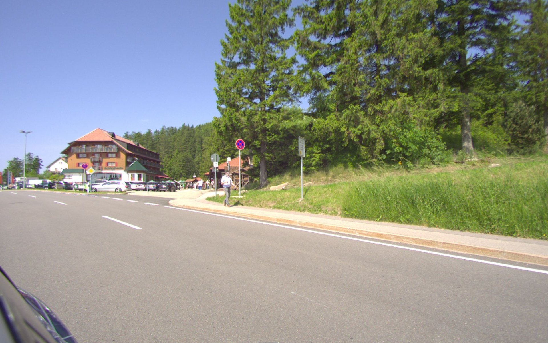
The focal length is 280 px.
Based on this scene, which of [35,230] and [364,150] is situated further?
[364,150]

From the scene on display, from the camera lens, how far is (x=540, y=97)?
36.8 meters

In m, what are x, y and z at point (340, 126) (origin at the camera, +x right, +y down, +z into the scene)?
(4.34, -2.64, 17.61)

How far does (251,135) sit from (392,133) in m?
9.49

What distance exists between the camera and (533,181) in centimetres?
799

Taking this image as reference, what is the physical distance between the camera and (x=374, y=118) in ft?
57.7

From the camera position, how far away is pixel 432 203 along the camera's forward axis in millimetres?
8377

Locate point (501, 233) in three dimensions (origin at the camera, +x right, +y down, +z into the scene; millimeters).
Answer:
(5733, 1503, 7059)

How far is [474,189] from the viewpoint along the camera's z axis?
816 cm

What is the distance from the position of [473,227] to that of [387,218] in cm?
230

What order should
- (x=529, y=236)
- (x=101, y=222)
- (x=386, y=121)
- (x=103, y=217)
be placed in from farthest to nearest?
(x=386, y=121) > (x=103, y=217) > (x=101, y=222) > (x=529, y=236)

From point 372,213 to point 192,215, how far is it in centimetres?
692

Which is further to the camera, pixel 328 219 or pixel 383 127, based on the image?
pixel 383 127

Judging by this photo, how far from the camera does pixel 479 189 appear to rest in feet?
26.3

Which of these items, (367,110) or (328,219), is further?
(367,110)

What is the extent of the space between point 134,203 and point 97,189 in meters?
19.5

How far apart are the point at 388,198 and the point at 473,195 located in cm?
231

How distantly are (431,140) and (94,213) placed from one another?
18922 mm

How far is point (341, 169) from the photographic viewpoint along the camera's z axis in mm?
18826

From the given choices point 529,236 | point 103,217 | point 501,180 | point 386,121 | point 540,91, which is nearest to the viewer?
point 529,236

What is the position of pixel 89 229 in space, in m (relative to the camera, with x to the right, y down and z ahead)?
(-5.44, 1.72, 8.60)

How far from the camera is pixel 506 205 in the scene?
7367mm

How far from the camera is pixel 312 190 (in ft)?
44.5
